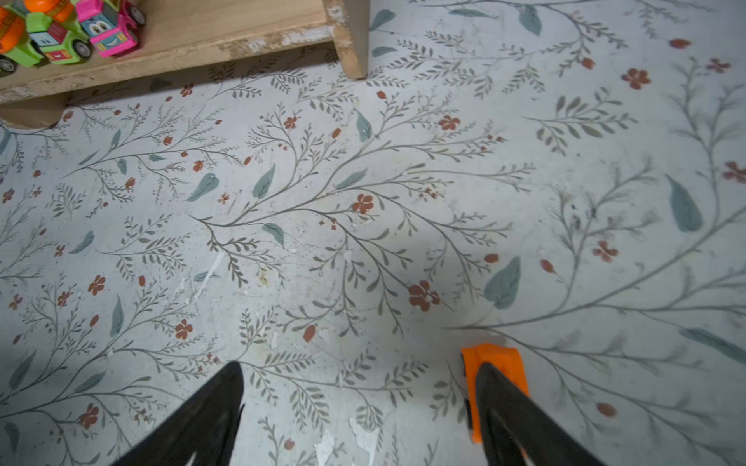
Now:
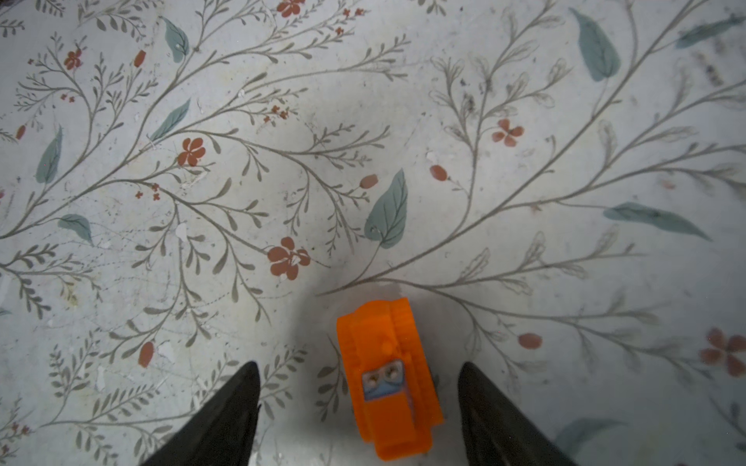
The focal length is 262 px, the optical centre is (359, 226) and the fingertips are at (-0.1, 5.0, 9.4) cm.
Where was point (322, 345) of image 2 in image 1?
[440, 364]
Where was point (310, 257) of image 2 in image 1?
[440, 299]
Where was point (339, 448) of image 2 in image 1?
[443, 444]
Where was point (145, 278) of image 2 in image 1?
[317, 281]
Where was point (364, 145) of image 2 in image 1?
[491, 231]
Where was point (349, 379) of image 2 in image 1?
[467, 395]
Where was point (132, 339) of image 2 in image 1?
[301, 319]
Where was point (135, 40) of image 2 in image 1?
[335, 120]
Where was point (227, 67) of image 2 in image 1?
[397, 153]
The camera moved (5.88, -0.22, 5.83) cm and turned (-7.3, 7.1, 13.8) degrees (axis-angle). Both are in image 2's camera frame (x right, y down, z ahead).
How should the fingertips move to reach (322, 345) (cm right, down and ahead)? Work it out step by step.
In image 1: (440, 364)
Lens distortion: small
Corrected for the turn = (440, 364) rotated by (7.3, -7.1, -13.8) degrees = (427, 303)
Parallax in x = 427 - 322 = 105 px
Pixels from centre = 427 - 359 = 68 px
Depth = (focal length * move right - pixels from centre * move ahead) / parallax = (262 * 5.88 - 68 * 5.83) / 105 = (1540.56 - 396.44) / 105 = 1144.12 / 105 = 10.9 cm
Right of the camera ≈ -1.6 cm
Down from the camera ≈ 4.6 cm
Offset = (right, down, depth) - fingertips = (-1.6, 4.6, 10.9) - (-0.1, 5.0, 9.4) = (-1.5, -0.4, 1.5) cm
Between the fingers? no
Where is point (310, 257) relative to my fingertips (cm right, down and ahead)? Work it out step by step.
In image 1: (440, 299)
Lens distortion: small
Corrected for the turn = (440, 299) rotated by (7.3, -7.1, -13.8) degrees = (415, 246)
Parallax in x = 415 - 310 = 105 px
Pixels from centre = 415 - 359 = 56 px
Depth = (focal length * move right - pixels from centre * move ahead) / parallax = (262 * 5.88 - 56 * 5.83) / 105 = (1540.56 - 326.48) / 105 = 1214.08 / 105 = 11.6 cm
Right of the camera = (x - centre x) * depth / focal length = (310 - 359) * 11.6 / 262 = -2.2 cm
Down from the camera = (y - centre y) * depth / focal length = (257 - 226) * 11.6 / 262 = 1.4 cm
Offset = (right, down, depth) - fingertips = (-2.2, 1.4, 11.6) - (-0.1, 5.0, 9.4) = (-2.1, -3.6, 2.2) cm
Between the fingers? no
